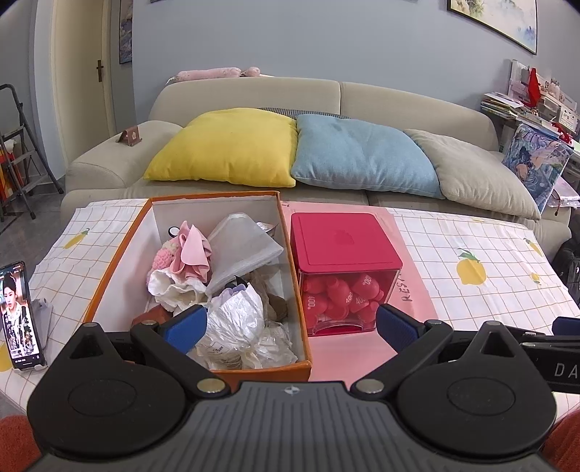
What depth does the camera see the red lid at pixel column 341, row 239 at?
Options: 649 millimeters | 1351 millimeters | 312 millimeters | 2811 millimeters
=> 312 millimeters
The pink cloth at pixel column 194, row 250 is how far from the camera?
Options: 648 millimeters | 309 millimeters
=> 309 millimeters
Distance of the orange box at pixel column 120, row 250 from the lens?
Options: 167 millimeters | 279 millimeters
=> 279 millimeters
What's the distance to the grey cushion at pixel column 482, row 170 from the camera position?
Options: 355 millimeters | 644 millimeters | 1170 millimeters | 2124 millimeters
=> 644 millimeters
